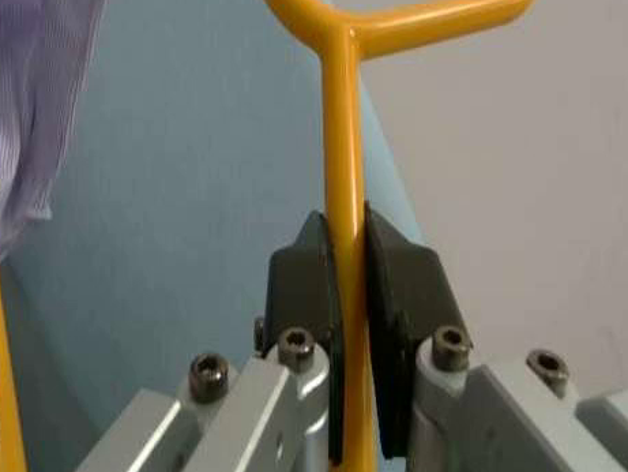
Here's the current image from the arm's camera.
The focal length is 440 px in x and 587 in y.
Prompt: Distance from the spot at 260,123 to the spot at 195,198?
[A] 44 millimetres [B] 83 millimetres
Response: [B]

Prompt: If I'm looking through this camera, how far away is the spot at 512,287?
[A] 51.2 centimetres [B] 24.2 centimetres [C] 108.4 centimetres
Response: [A]

